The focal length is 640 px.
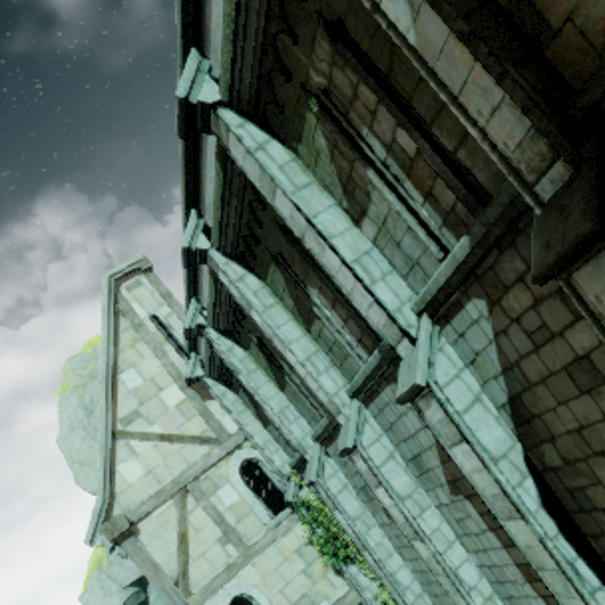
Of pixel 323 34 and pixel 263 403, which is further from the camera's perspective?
pixel 263 403

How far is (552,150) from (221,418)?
15604 mm

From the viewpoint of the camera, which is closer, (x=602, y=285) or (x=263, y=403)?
(x=602, y=285)

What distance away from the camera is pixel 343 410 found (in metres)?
11.0

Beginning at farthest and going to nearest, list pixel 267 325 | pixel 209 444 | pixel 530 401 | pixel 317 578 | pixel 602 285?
pixel 209 444 → pixel 317 578 → pixel 267 325 → pixel 530 401 → pixel 602 285

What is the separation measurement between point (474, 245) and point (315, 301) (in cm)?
452

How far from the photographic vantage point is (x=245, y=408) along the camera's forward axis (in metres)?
18.4

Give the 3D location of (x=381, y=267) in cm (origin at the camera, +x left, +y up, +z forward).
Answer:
(-100, 40, 805)

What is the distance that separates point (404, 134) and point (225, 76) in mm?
2723

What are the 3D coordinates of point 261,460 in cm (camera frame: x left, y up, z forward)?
(117, -469, 1854)

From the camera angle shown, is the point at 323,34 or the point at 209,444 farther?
the point at 209,444

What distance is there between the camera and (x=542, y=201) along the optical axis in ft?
16.2

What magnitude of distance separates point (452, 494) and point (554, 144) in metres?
6.65

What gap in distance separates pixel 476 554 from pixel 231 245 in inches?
268

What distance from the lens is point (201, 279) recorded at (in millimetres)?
14432

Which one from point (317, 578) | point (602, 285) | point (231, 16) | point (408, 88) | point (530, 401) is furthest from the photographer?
point (317, 578)

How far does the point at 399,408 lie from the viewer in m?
9.92

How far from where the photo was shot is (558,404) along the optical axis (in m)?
6.38

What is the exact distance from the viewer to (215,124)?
8.84 metres

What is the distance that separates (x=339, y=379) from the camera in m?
11.3

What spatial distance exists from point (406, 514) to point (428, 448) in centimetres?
153

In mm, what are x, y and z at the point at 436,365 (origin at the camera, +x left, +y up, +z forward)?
(-1640, -774, 7578)

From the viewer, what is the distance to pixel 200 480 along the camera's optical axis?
18113 millimetres
